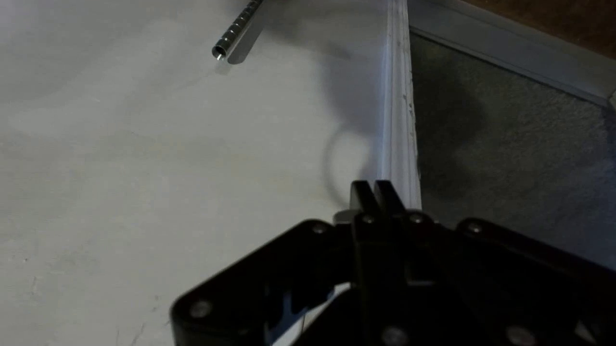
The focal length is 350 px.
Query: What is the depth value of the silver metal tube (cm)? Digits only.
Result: 50.8
